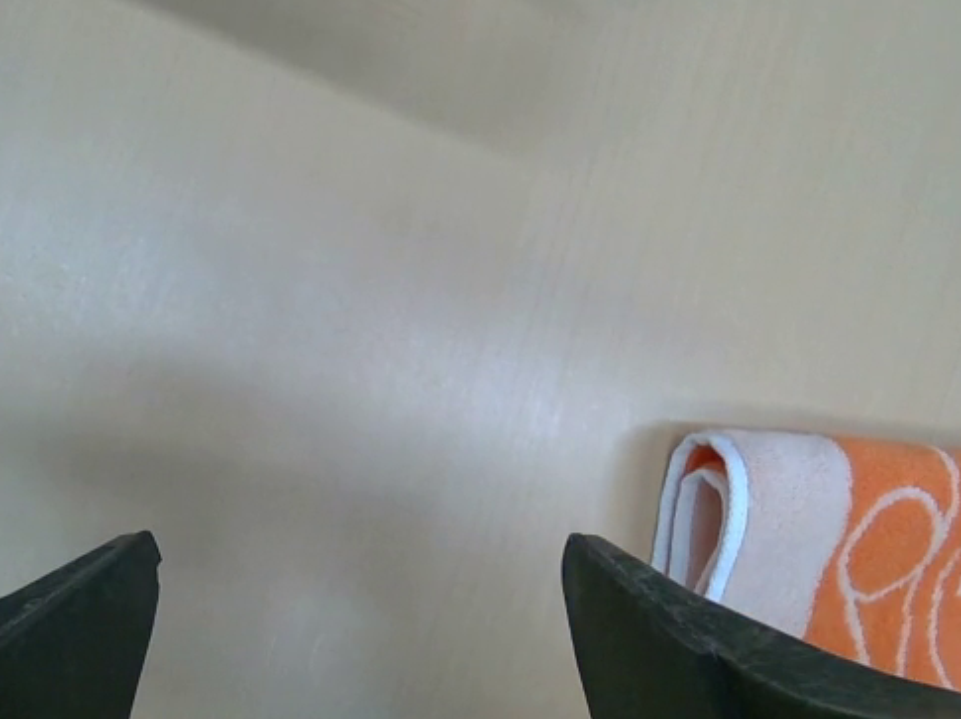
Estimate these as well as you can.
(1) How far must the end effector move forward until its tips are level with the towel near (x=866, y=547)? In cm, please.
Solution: Roughly 6.4 centimeters ahead of the tips.
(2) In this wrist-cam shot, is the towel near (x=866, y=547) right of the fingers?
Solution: Yes
